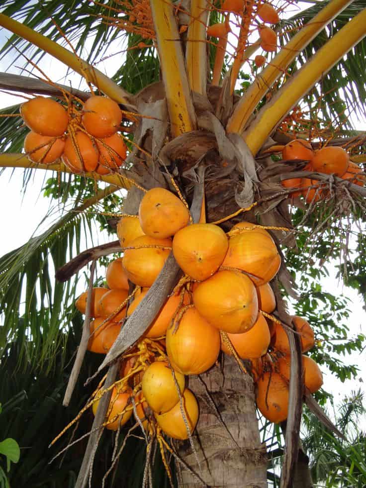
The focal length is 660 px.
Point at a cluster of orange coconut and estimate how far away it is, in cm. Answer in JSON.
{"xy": [193, 315], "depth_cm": 209.0}
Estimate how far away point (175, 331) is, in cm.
206.3
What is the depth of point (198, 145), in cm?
255.4
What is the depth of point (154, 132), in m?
2.546
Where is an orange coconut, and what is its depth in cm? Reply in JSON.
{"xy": [192, 343], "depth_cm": 203.7}
